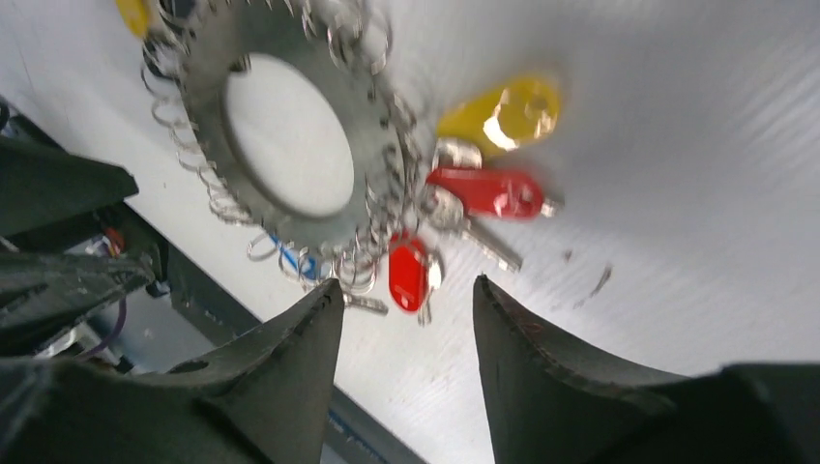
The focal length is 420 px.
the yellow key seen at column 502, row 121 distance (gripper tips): 7 cm.
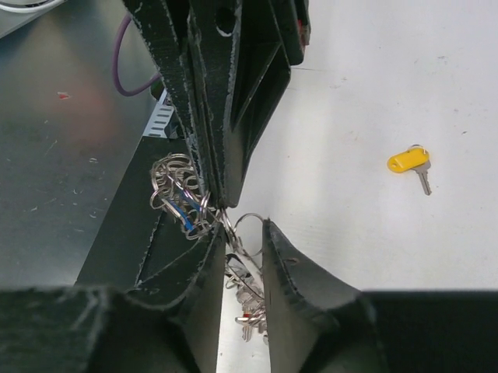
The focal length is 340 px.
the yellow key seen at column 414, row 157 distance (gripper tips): 31 cm.
